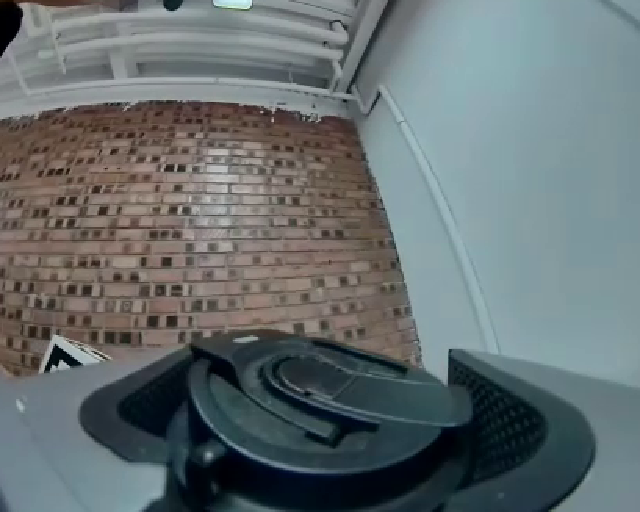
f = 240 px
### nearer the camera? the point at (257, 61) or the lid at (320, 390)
The lid at (320, 390)

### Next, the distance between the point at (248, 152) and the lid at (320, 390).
130 cm

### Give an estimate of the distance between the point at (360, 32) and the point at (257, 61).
79 cm

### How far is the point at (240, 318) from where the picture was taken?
88 cm

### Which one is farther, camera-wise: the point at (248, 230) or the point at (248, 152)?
The point at (248, 152)

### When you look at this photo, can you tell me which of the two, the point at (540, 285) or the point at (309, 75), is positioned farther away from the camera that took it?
The point at (309, 75)

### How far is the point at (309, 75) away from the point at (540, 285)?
199 cm

